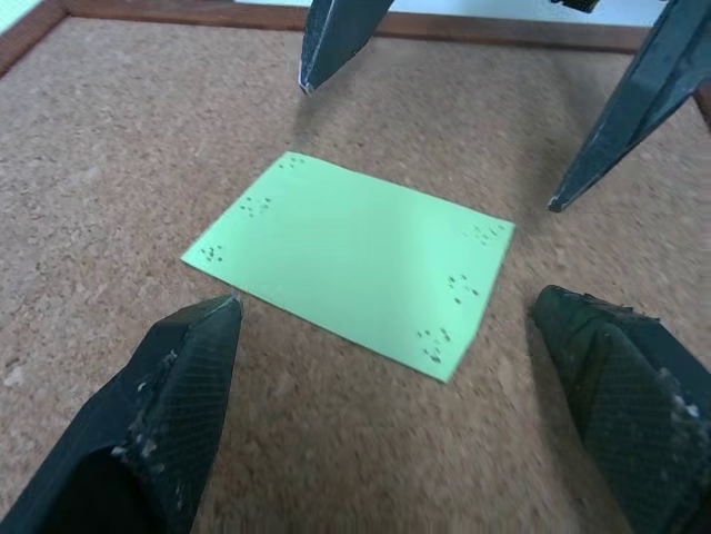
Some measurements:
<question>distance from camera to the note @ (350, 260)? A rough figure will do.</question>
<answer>115mm</answer>
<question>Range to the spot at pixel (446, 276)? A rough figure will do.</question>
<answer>111mm</answer>
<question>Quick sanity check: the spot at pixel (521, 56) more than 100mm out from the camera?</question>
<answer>yes</answer>
